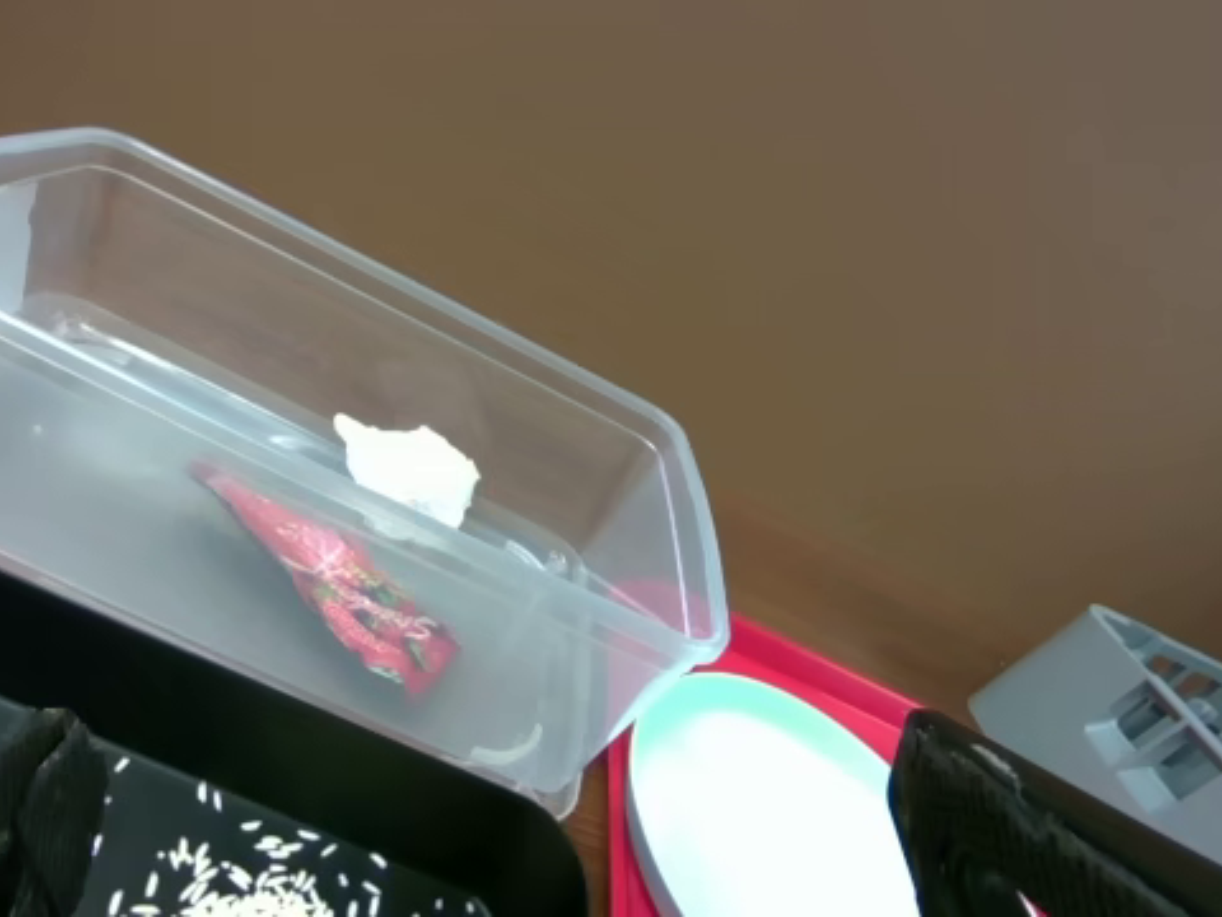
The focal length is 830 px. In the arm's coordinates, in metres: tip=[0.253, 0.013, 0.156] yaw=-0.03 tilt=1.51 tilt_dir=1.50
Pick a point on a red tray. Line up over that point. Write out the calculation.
Red tray: pixel (765, 658)
Where the gripper would land: below the picture
Offset right in the picture ≈ 0.250 m
Offset up in the picture ≈ 0.281 m
Picture right, in the arm's axes = (cos(yaw), sin(yaw)) = (cos(-0.03), sin(-0.03)) = (1.000, -0.030)
Picture up, in the arm's axes = (-sin(yaw), cos(yaw)) = (0.030, 1.000)
Move = offset right * picture right + offset up * picture up = 0.250 * (1.000, -0.030) + 0.281 * (0.030, 1.000) = (0.258, 0.274) m
Target = tip + move = (0.253, 0.013) + (0.258, 0.274) = (0.511, 0.287) m
Distance to move = sqrt(0.258^2 + 0.274^2) = 0.376 m
Lined up to begin with (within 0.02 m)? 0.376 >= 0.02, so no
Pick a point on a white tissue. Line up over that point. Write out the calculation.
White tissue: pixel (408, 467)
Where the gripper would land: below the picture
Offset right in the picture ≈ 0.016 m
Offset up in the picture ≈ 0.259 m
Picture right, in the arm's axes = (cos(yaw), sin(yaw)) = (cos(-0.03), sin(-0.03)) = (1.000, -0.030)
Picture up, in the arm's axes = (-sin(yaw), cos(yaw)) = (0.030, 1.000)
Move = offset right * picture right + offset up * picture up = 0.016 * (1.000, -0.030) + 0.259 * (0.030, 1.000) = (0.024, 0.259) m
Target = tip + move = (0.253, 0.013) + (0.024, 0.259) = (0.277, 0.272) m
Distance to move = sqrt(0.024^2 + 0.259^2) = 0.260 m
Lined up to begin with (within 0.02 m)? 0.260 >= 0.02, so no
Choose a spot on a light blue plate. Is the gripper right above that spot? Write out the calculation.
Light blue plate: pixel (765, 839)
Where the gripper would land: below the picture
Offset right in the picture ≈ 0.208 m
Offset up in the picture ≈ 0.154 m
Picture right, in the arm's axes = (cos(yaw), sin(yaw)) = (cos(-0.03), sin(-0.03)) = (1.000, -0.030)
Picture up, in the arm's axes = (-sin(yaw), cos(yaw)) = (0.030, 1.000)
Move = offset right * picture right + offset up * picture up = 0.208 * (1.000, -0.030) + 0.154 * (0.030, 1.000) = (0.213, 0.148) m
Target = tip + move = (0.253, 0.013) + (0.213, 0.148) = (0.466, 0.161) m
Distance to move = sqrt(0.213^2 + 0.148^2) = 0.259 m
Lined up (within 0.02 m)? 0.259 >= 0.02, so no
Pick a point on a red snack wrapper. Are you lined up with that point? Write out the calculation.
Red snack wrapper: pixel (403, 645)
Where the gripper would land: below the picture
Offset right in the picture ≈ 0.025 m
Offset up in the picture ≈ 0.144 m
Picture right, in the arm's axes = (cos(yaw), sin(yaw)) = (cos(-0.03), sin(-0.03)) = (1.000, -0.030)
Picture up, in the arm's axes = (-sin(yaw), cos(yaw)) = (0.030, 1.000)
Move = offset right * picture right + offset up * picture up = 0.025 * (1.000, -0.030) + 0.144 * (0.030, 1.000) = (0.029, 0.143) m
Target = tip + move = (0.253, 0.013) + (0.029, 0.143) = (0.282, 0.156) m
Distance to move = sqrt(0.029^2 + 0.143^2) = 0.146 m
Lined up (within 0.02 m)? 0.146 >= 0.02, so no
